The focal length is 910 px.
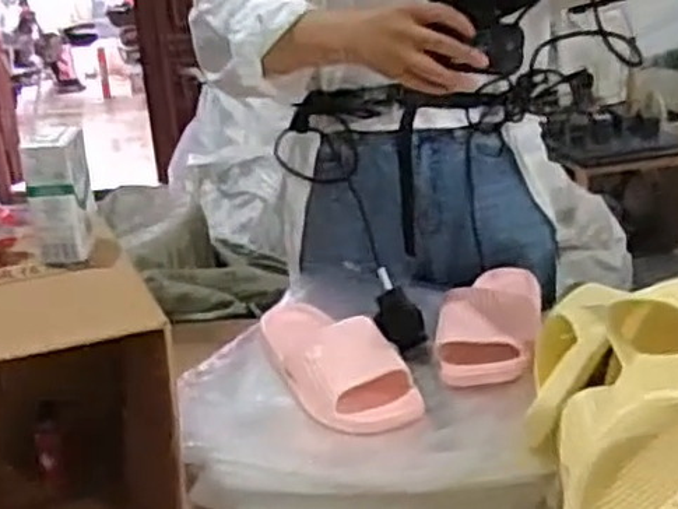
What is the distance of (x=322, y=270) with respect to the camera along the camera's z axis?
1.279 metres

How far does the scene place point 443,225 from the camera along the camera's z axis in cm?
119.0

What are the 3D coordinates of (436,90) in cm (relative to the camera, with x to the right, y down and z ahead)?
(10.1, -16.9, 93.7)

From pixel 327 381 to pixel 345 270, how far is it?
352 mm

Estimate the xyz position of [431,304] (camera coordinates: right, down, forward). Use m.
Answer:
(0.118, 0.064, 1.164)

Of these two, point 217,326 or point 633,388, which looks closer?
point 633,388

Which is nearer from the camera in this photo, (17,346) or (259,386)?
(17,346)

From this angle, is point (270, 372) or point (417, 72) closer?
point (417, 72)

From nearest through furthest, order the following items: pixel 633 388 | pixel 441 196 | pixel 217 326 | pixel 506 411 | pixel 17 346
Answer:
pixel 17 346 → pixel 633 388 → pixel 506 411 → pixel 441 196 → pixel 217 326

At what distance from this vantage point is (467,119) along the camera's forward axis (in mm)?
1166

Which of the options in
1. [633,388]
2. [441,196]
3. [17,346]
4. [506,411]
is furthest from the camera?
[441,196]

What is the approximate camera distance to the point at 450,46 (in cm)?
88.0

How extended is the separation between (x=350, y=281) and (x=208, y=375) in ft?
1.005

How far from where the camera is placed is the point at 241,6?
102.4cm

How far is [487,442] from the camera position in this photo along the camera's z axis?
0.848 m

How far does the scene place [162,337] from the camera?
717 mm

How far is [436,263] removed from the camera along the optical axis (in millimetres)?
1199

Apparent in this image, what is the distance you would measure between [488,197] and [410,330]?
0.808ft

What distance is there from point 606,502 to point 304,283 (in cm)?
91.4

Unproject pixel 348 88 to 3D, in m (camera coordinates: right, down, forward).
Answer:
(0.013, -0.218, 1.199)

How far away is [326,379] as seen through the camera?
0.943 metres

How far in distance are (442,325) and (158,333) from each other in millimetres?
409

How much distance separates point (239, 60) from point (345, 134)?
221 millimetres
